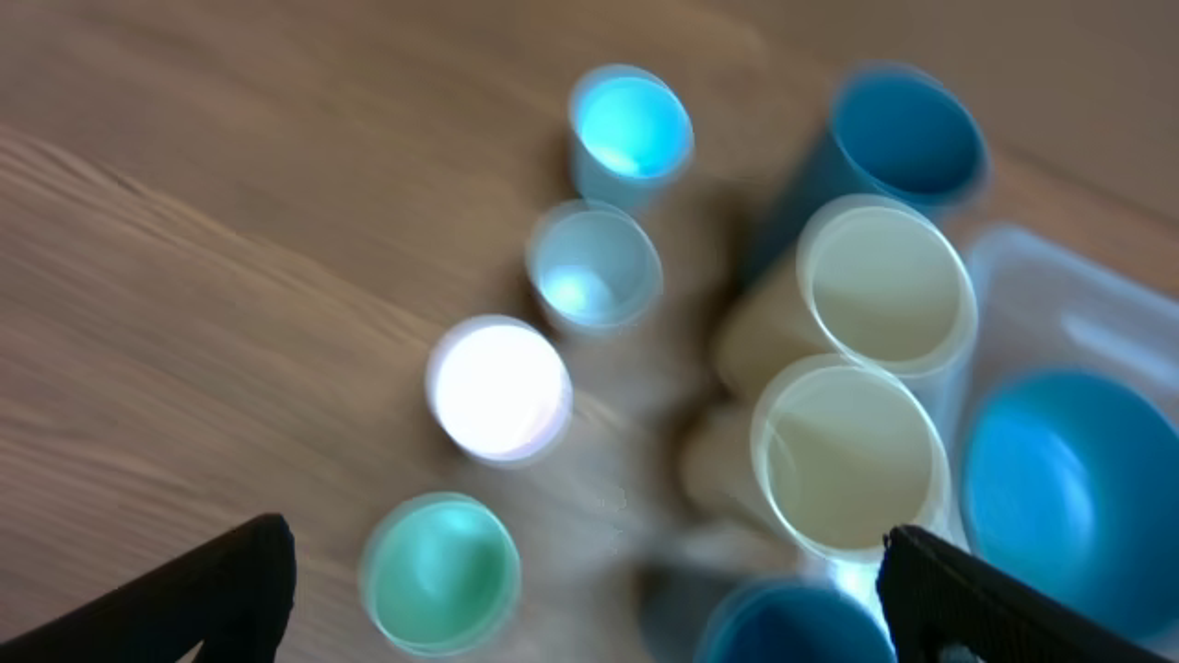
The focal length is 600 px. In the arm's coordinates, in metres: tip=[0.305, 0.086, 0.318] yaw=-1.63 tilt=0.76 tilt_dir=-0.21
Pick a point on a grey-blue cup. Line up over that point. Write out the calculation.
Grey-blue cup: at (898, 148)
Where the gripper would land: (520, 522)
Error right in the image ≈ 0.218 m
Error up in the image ≈ 0.224 m
Image right, in the arm's axes = (cos(yaw), sin(yaw)) = (cos(-1.63), sin(-1.63)) = (-0.059, -0.998)
Image up, in the arm's axes = (-sin(yaw), cos(yaw)) = (0.998, -0.059)
Move = error right · image right + error up · image up = 0.218 · (-0.059, -0.998) + 0.224 · (0.998, -0.059) = (0.211, -0.231) m
New position = tip + move = (0.305, 0.086) + (0.211, -0.231) = (0.516, -0.145) m
Length of the move = √(0.211² + (-0.231)²) = 0.313 m
Lined up before moving (within 0.02 m)? 0.313 ≥ 0.02, so no
